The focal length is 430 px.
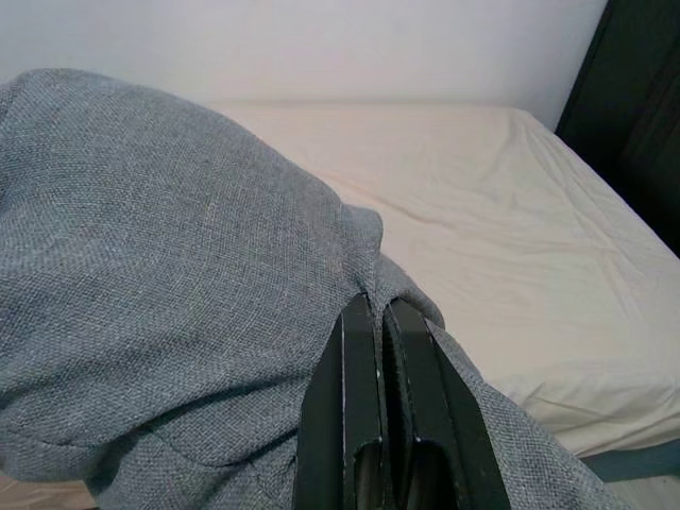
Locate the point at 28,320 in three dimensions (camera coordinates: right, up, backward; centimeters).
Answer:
(-6.7, -1.5, -9.3)

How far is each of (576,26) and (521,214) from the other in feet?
1.933

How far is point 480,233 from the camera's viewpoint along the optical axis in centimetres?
74.7

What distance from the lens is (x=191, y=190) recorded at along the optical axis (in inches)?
4.52

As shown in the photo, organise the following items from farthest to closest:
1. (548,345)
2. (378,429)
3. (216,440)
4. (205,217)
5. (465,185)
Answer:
(465,185), (548,345), (205,217), (216,440), (378,429)

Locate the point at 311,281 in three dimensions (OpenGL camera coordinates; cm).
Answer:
(-0.7, -0.8, -11.4)

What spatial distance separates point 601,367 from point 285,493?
602 millimetres

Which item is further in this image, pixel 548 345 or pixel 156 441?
pixel 548 345

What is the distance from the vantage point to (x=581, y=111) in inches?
42.74

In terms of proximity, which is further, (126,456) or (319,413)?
(126,456)

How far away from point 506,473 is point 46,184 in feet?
0.417

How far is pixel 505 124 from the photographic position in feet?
3.446

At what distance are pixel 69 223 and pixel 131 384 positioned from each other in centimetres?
4.2

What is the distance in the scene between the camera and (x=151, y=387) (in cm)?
9.2

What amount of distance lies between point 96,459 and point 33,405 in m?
0.018

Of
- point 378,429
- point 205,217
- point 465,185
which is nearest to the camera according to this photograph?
point 378,429

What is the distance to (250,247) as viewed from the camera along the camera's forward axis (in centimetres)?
11.3

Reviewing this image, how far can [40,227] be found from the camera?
10.3 cm

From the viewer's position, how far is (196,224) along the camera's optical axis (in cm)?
11.0

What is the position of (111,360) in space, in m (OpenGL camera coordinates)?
(-0.049, -0.023, -0.092)

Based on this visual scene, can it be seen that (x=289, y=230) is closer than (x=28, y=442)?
No

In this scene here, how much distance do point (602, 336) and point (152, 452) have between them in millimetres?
650

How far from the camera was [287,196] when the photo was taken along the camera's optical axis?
0.434 ft
